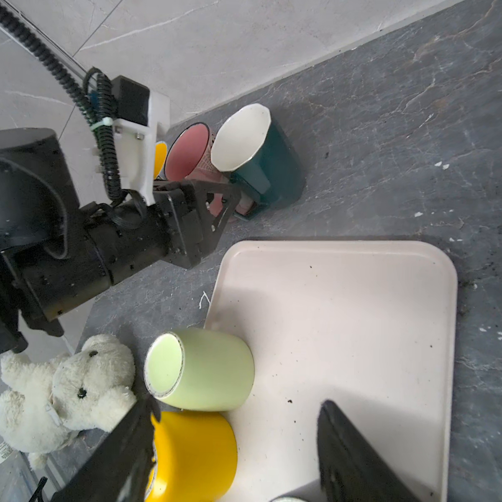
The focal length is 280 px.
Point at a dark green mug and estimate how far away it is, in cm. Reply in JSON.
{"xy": [254, 155], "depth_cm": 29.4}
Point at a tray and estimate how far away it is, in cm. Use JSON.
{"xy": [340, 311], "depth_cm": 29.1}
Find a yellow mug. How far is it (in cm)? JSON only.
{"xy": [192, 475], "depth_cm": 25.8}
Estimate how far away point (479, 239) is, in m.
0.243
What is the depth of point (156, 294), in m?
0.504
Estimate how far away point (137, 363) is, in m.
0.468
